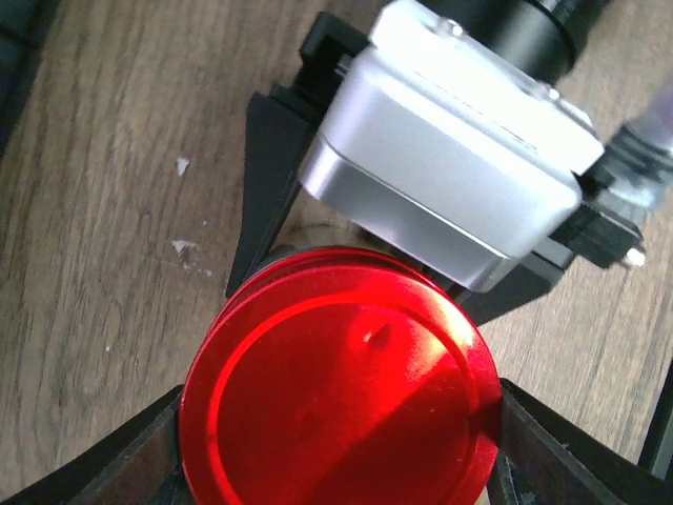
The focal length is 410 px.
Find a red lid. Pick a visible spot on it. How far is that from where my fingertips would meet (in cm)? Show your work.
Where the fingertips would meet: at (343, 406), depth ≈ 9.5 cm
Red lid: at (342, 384), depth ≈ 7.9 cm
Forward = object depth - fingertip depth = 7.9 - 9.5 = -1.6 cm
Right of the fingertips ≈ 0.0 cm
Down from the fingertips ≈ -1.0 cm
Distance = sqrt(forward^2 + right^2 + down^2) = sqrt((-1.6)^2 + 0.0^2 + (-1.0)^2) = 1.9 cm
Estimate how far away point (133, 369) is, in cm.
19.6
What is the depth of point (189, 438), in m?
0.07
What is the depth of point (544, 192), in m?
0.06
